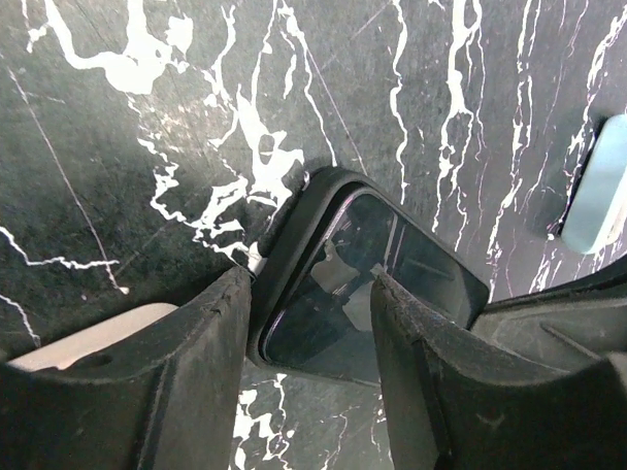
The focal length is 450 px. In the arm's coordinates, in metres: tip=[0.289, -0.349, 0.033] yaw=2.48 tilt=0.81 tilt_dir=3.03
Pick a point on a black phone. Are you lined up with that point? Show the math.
Black phone: at (351, 238)
Going straight down, the gripper lands at: (304, 276)
Gap right in the picture ~ 0.021 m
Gap up in the picture ~ 0.007 m
Picture right, in the arm's axes = (cos(yaw), sin(yaw)) = (cos(2.48), sin(2.48)) = (-0.789, 0.614)
Picture up, in the arm's axes = (-sin(yaw), cos(yaw)) = (-0.614, -0.789)
Move = gap right * picture right + gap up * picture up = 0.021 * (-0.789, 0.614) + 0.007 * (-0.614, -0.789) = (-0.021, 0.007) m
New position = tip + move = (0.289, -0.349) + (-0.021, 0.007) = (0.268, -0.342) m
Distance to move = sqrt((-0.021)**2 + 0.007**2) = 0.022 m
Lined up (within 0.02 m)? 0.022 >= 0.02, so no
